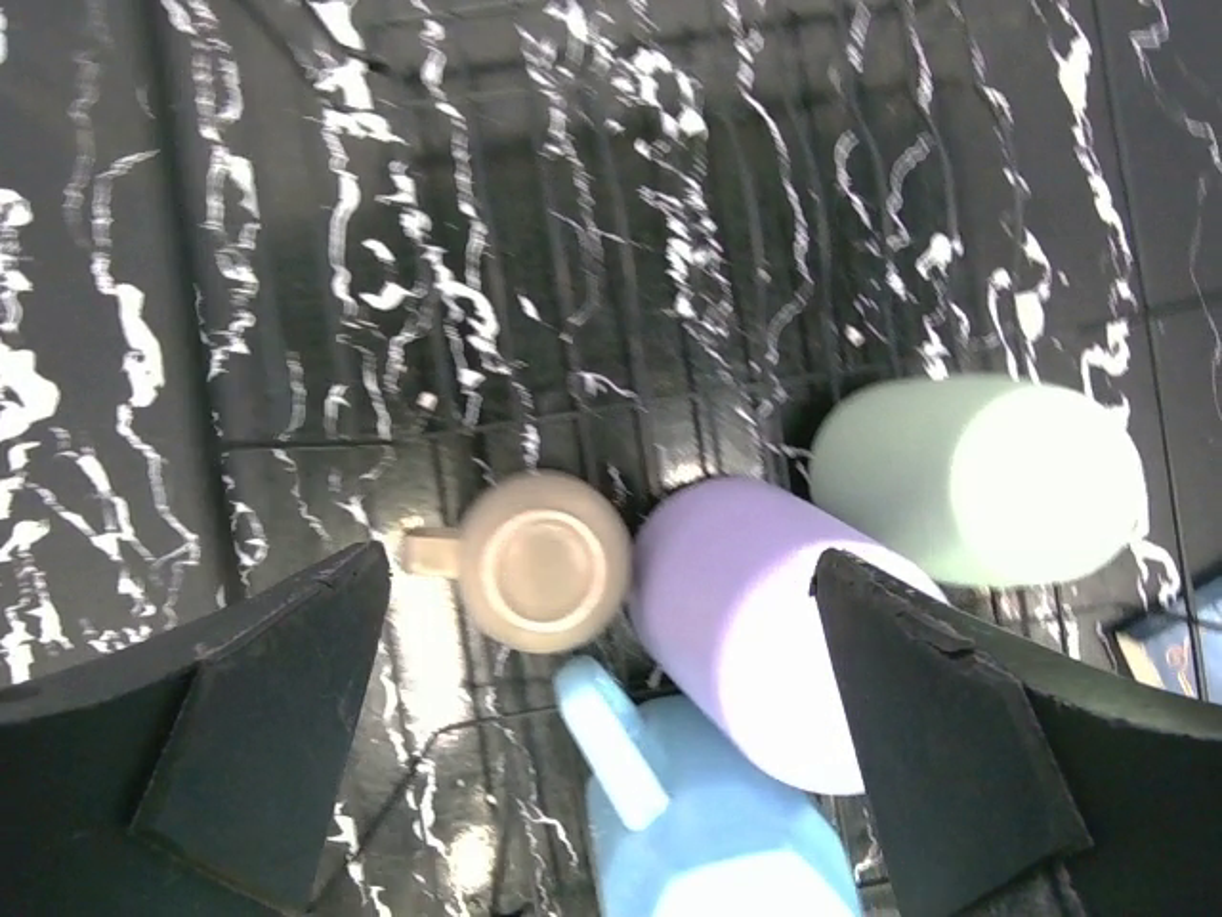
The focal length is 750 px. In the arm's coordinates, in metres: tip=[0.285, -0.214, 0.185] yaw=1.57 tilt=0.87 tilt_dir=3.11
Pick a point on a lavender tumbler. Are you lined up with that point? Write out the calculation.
Lavender tumbler: at (728, 553)
Where the gripper would land if lowered straight down: (593, 526)
Gap right in the image ~ 0.036 m
Gap up in the image ~ -0.003 m
Image right, in the arm's axes = (cos(yaw), sin(yaw)) = (cos(1.57), sin(1.57)) = (0.001, 1.000)
Image up, in the arm's axes = (-sin(yaw), cos(yaw)) = (-1.000, 0.001)
Move = gap right * image right + gap up * image up = 0.036 * (0.001, 1.000) + (-0.003) * (-1.000, 0.001) = (0.003, 0.036) m
Target = tip + move = (0.285, -0.214) + (0.003, 0.036) = (0.288, -0.178) m
Length of the move = sqrt(0.003**2 + 0.036**2) = 0.036 m
Lined up (within 0.02 m)? 0.036 >= 0.02, so no
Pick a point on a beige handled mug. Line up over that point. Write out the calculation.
Beige handled mug: at (537, 554)
Where the gripper would land if lowered straight down: (593, 526)
Gap right in the image ~ -0.018 m
Gap up in the image ~ -0.009 m
Image right, in the arm's axes = (cos(yaw), sin(yaw)) = (cos(1.57), sin(1.57)) = (0.001, 1.000)
Image up, in the arm's axes = (-sin(yaw), cos(yaw)) = (-1.000, 0.001)
Move = gap right * image right + gap up * image up = -0.018 * (0.001, 1.000) + (-0.009) * (-1.000, 0.001) = (0.009, -0.018) m
Target = tip + move = (0.285, -0.214) + (0.009, -0.018) = (0.294, -0.232) m
Length of the move = sqrt(0.009**2 + (-0.018)**2) = 0.02012 m
Lined up before moving (within 0.02 m)? 0.02012 >= 0.02, so no
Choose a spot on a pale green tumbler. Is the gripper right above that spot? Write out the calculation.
Pale green tumbler: at (1003, 482)
Where the gripper would land if lowered straight down: (593, 526)
Gap right in the image ~ 0.108 m
Gap up in the image ~ 0.017 m
Image right, in the arm's axes = (cos(yaw), sin(yaw)) = (cos(1.57), sin(1.57)) = (0.001, 1.000)
Image up, in the arm's axes = (-sin(yaw), cos(yaw)) = (-1.000, 0.001)
Move = gap right * image right + gap up * image up = 0.108 * (0.001, 1.000) + 0.017 * (-1.000, 0.001) = (-0.017, 0.108) m
Target = tip + move = (0.285, -0.214) + (-0.017, 0.108) = (0.268, -0.106) m
Length of the move = sqrt((-0.017)**2 + 0.108**2) = 0.109 m
Lined up (within 0.02 m)? 0.109 >= 0.02, so no
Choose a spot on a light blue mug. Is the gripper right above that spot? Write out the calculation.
Light blue mug: at (697, 831)
Where the gripper would land if lowered straight down: (593, 526)
Gap right in the image ~ 0.029 m
Gap up in the image ~ -0.081 m
Image right, in the arm's axes = (cos(yaw), sin(yaw)) = (cos(1.57), sin(1.57)) = (0.001, 1.000)
Image up, in the arm's axes = (-sin(yaw), cos(yaw)) = (-1.000, 0.001)
Move = gap right * image right + gap up * image up = 0.029 * (0.001, 1.000) + (-0.081) * (-1.000, 0.001) = (0.081, 0.029) m
Target = tip + move = (0.285, -0.214) + (0.081, 0.029) = (0.366, -0.185) m
Length of the move = sqrt(0.081**2 + 0.029**2) = 0.086 m
Lined up (within 0.02 m)? 0.086 >= 0.02, so no
